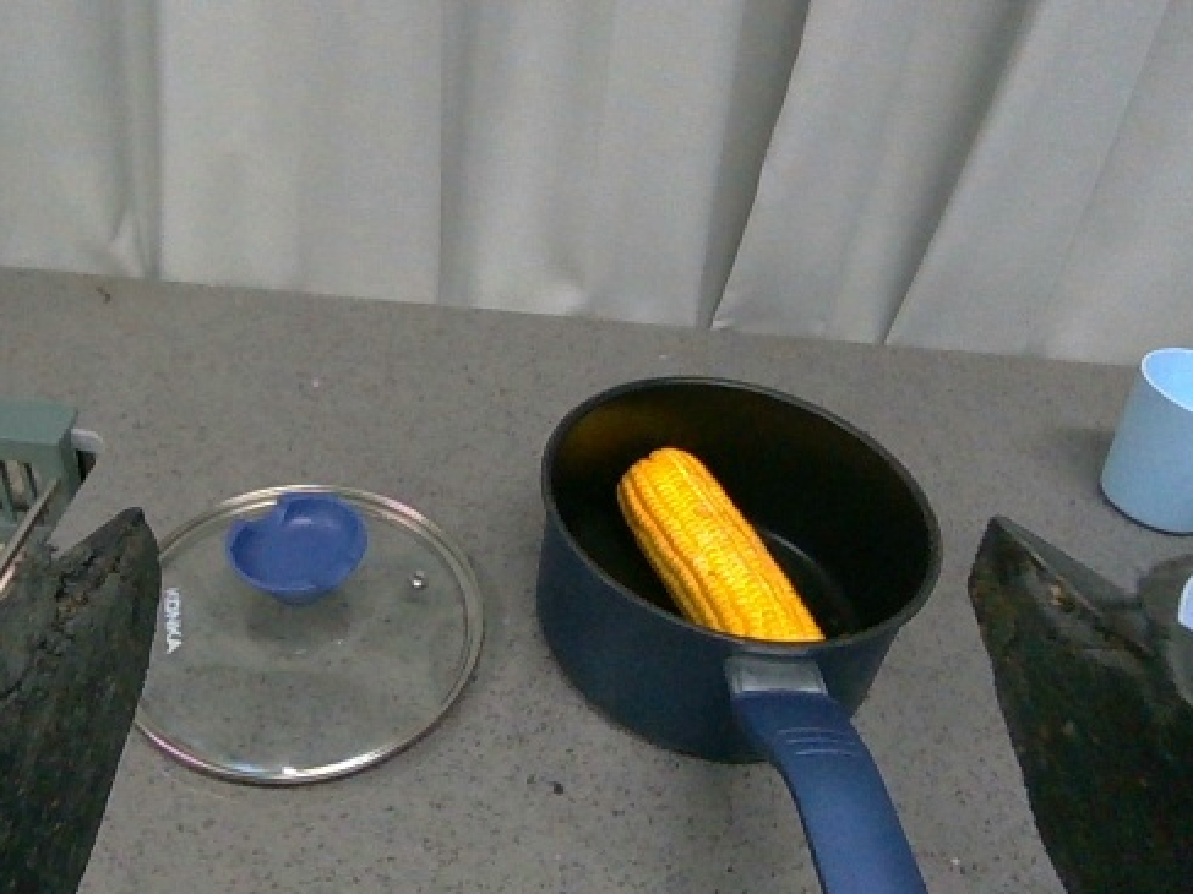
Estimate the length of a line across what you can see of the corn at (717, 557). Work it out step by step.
Actual span ≈ 4.7 cm
Opposite edges: (669, 591), (756, 532)
Span in the image = √((756 - 669)² + (591 - 532)²) = 105 px
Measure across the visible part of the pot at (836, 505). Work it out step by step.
Actual span ≈ 13.4 cm
Opposite edges: (557, 660), (883, 658)
Span in the image = √((883 - 557)² + (660 - 658)²) = 326 px
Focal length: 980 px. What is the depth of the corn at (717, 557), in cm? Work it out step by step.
Distance from the camera = focal length × actual span / span in the image = 980 × 4.7 / 105 = 43.9 cm
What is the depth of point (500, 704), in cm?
42.7
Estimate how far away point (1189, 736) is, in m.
0.071
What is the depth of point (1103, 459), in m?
0.611
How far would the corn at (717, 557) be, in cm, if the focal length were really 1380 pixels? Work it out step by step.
Distance from the camera = focal length × actual span / span in the image = 1380 × 4.7 / 105 = 61.8 cm
